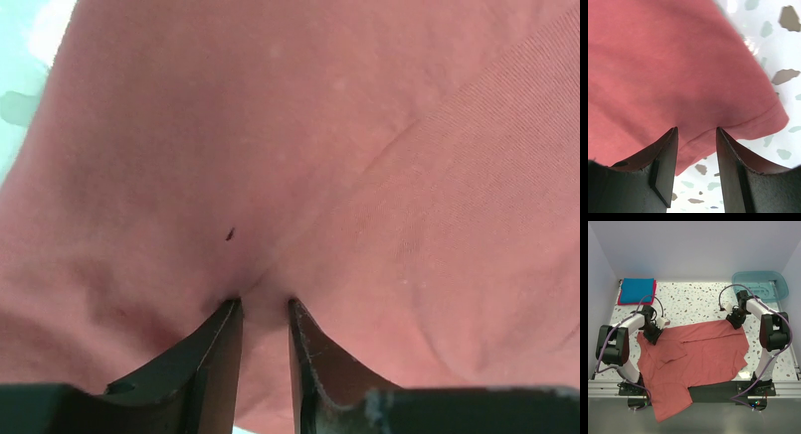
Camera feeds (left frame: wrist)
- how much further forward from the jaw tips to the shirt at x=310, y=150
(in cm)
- around 1.6 centimetres
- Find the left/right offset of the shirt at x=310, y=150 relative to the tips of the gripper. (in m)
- right 0.016 metres
